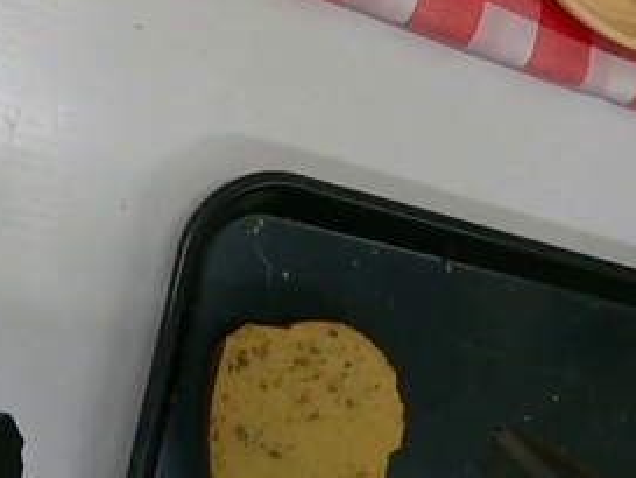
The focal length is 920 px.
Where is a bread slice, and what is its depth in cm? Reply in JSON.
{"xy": [304, 455], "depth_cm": 35.8}
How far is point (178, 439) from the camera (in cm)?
36.5
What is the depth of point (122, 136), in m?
0.342
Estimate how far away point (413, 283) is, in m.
0.390
